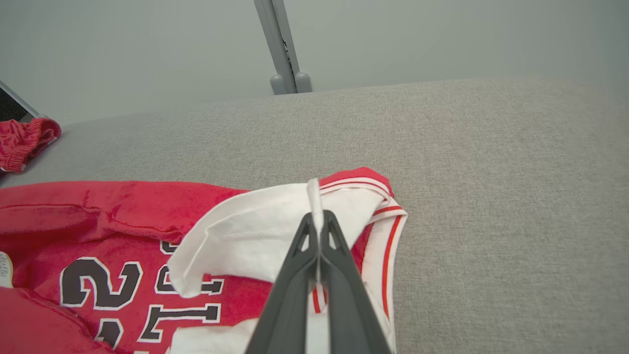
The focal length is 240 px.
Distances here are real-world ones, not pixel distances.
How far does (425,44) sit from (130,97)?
880 mm

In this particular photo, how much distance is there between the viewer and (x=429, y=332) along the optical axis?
144 mm

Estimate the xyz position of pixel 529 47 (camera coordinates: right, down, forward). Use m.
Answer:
(0.478, -0.337, 0.510)

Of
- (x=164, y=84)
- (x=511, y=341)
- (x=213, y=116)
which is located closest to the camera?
(x=511, y=341)

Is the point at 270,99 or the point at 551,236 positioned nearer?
the point at 551,236

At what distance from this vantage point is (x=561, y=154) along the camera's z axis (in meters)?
0.208

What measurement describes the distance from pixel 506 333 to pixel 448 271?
45 millimetres

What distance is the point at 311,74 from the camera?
639 mm

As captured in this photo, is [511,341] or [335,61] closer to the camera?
[511,341]

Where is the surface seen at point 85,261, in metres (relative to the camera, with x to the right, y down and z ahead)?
(-0.209, 0.057, 0.213)

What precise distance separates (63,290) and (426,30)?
0.723m

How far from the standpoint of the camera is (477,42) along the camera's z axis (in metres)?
0.521

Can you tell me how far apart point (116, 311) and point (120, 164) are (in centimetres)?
20.5

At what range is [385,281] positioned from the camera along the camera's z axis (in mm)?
161

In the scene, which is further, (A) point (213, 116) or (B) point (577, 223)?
(A) point (213, 116)

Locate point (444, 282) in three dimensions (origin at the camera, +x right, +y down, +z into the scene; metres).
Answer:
(0.086, 0.056, 0.159)

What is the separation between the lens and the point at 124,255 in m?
0.210

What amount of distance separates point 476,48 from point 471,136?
18.06 inches

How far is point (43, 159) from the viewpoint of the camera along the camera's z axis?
37.4 centimetres

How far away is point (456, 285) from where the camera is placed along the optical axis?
15.7cm

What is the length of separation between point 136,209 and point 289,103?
0.230 m

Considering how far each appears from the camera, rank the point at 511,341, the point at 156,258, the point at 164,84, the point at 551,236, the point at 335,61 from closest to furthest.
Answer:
the point at 511,341 < the point at 551,236 < the point at 156,258 < the point at 335,61 < the point at 164,84

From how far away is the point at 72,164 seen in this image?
335 millimetres
